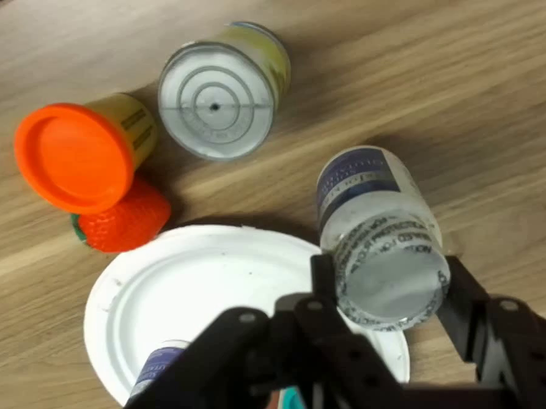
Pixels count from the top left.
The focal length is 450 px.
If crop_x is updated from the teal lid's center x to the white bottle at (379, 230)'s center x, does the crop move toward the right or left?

Right.

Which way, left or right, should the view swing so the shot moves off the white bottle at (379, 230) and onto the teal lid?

Left.

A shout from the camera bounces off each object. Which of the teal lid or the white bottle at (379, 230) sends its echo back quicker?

The white bottle.

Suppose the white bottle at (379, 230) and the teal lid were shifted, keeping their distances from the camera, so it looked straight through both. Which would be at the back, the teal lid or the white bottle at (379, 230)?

The teal lid.

